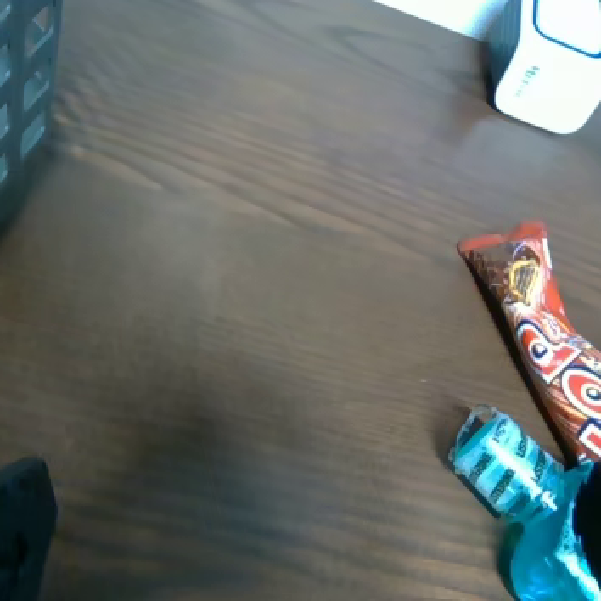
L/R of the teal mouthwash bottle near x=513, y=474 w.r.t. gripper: right
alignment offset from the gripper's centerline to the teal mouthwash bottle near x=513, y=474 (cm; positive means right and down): (8.2, 9.1)
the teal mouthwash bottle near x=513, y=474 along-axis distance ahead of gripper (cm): 9.8
